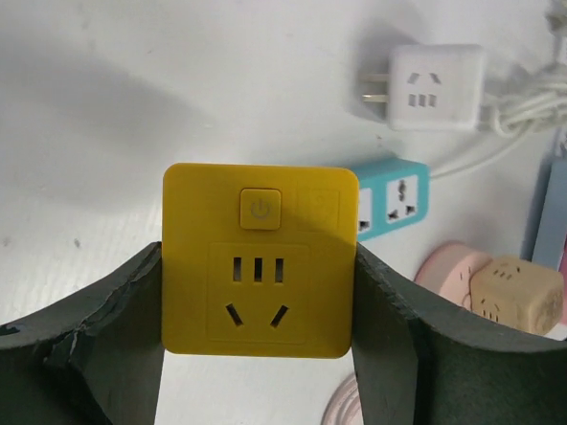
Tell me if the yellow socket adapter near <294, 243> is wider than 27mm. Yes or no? yes
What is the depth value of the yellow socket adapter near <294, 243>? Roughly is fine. around 5in
